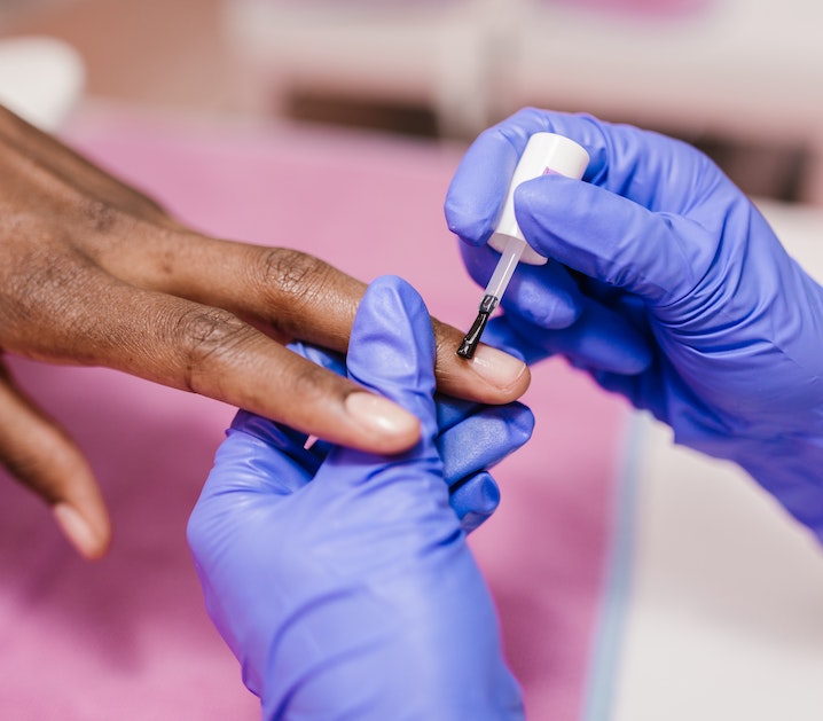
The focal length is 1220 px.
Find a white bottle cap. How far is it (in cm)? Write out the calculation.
Position in the image: (535, 166)
Opposite edges: (501, 252), (563, 136)
Span in pixels = sqrt((563 - 501)^2 + (252 - 136)^2) = 132 px
Actual span ≈ 2.8 cm
Distance = focal length * actual span / span in pixels = 1220 * 2.8 / 132 = 25.9 cm
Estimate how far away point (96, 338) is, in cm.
26.9
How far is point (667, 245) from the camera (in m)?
0.261
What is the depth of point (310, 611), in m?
0.232
